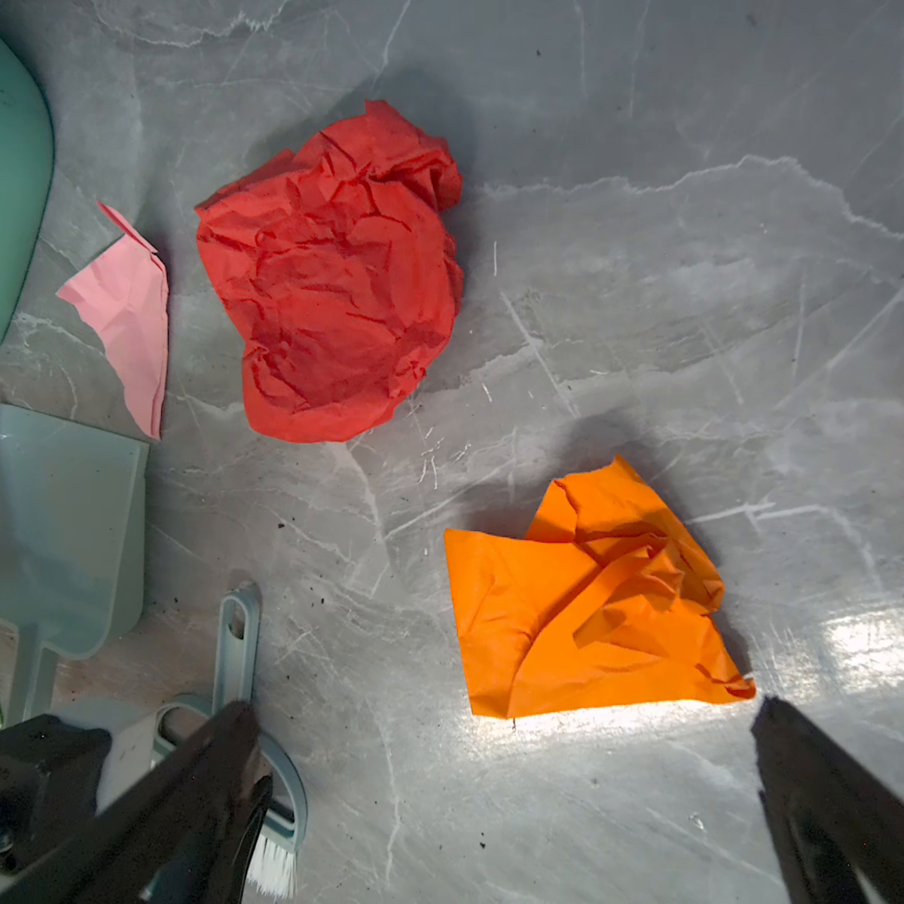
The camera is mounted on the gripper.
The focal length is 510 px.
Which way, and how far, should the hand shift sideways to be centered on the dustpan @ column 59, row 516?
left 26.2 cm
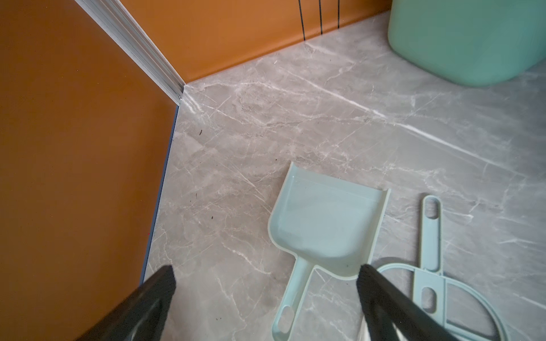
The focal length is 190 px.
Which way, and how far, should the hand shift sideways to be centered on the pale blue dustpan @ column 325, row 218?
right 7.9 cm
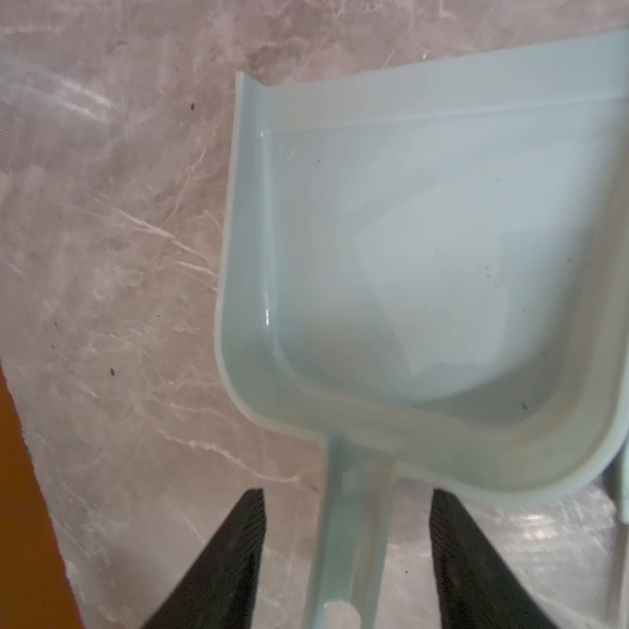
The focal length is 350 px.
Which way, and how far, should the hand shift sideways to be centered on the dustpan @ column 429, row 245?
right 2.8 cm
